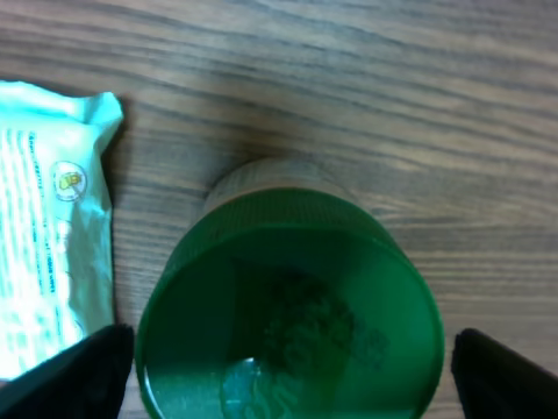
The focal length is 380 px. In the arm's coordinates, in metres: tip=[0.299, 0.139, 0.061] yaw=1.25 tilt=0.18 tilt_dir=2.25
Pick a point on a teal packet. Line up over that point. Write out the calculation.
Teal packet: pixel (20, 286)
Going straight down, the gripper lands at: (293, 346)
Offset right in the picture ≈ -0.093 m
Offset up in the picture ≈ -0.003 m
Picture right, in the arm's axes = (cos(yaw), sin(yaw)) = (cos(1.25), sin(1.25)) = (0.315, 0.949)
Picture up, in the arm's axes = (-sin(yaw), cos(yaw)) = (-0.949, 0.315)
Move = offset right * picture right + offset up * picture up = -0.093 * (0.315, 0.949) + (-0.003) * (-0.949, 0.315) = (-0.026, -0.089) m
New position = tip + move = (0.299, 0.139) + (-0.026, -0.089) = (0.273, 0.050) m
Distance to move = sqrt((-0.026)^2 + (-0.089)^2) = 0.093 m
Already lined up (within 0.02 m)? 0.093 >= 0.02, so no
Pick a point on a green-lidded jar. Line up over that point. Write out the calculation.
Green-lidded jar: pixel (291, 331)
Going straight down, the gripper lands at: (293, 346)
Offset right in the picture ≈ -0.003 m
Offset up in the picture ≈ 0.014 m
Picture right, in the arm's axes = (cos(yaw), sin(yaw)) = (cos(1.25), sin(1.25)) = (0.315, 0.949)
Picture up, in the arm's axes = (-sin(yaw), cos(yaw)) = (-0.949, 0.315)
Move = offset right * picture right + offset up * picture up = -0.003 * (0.315, 0.949) + 0.014 * (-0.949, 0.315) = (-0.014, 0.002) m
New position = tip + move = (0.299, 0.139) + (-0.014, 0.002) = (0.285, 0.141) m
Distance to move = sqrt((-0.014)^2 + 0.002^2) = 0.014 m
Already lined up (within 0.02 m)? 0.014 < 0.02, so yes
